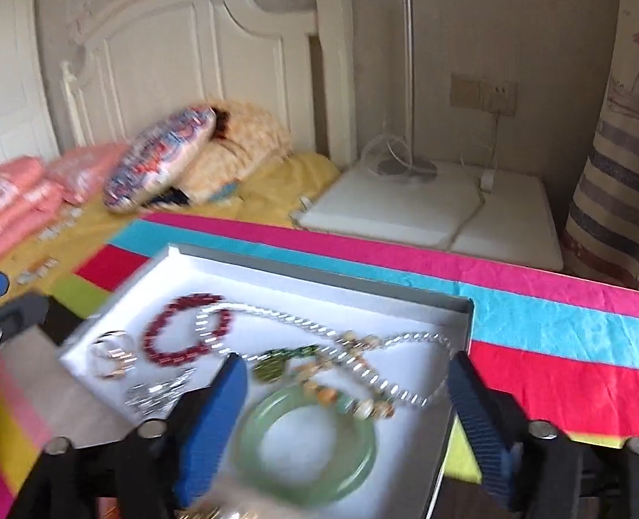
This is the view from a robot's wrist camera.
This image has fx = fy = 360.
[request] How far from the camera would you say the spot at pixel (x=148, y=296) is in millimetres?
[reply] 317 mm
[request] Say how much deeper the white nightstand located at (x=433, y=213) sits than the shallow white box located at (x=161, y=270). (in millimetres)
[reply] 353 mm
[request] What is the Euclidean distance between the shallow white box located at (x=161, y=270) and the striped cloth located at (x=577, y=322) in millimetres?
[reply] 390 mm
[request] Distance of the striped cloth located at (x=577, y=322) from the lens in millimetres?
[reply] 239 mm
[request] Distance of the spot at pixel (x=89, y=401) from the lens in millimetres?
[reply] 228 mm
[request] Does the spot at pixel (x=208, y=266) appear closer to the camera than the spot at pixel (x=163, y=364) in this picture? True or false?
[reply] False
